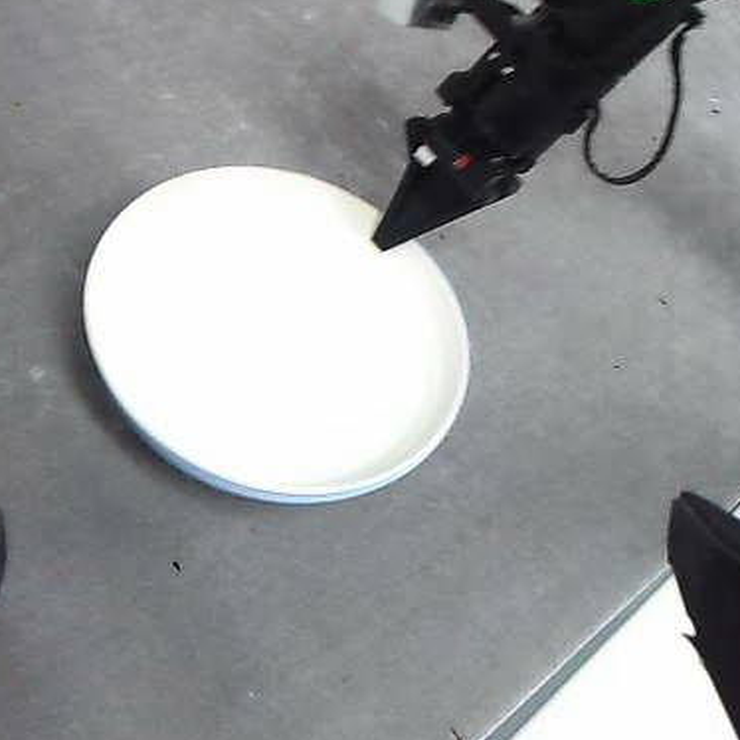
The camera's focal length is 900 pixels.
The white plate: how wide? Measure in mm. ~219 mm
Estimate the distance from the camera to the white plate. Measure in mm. ~510 mm
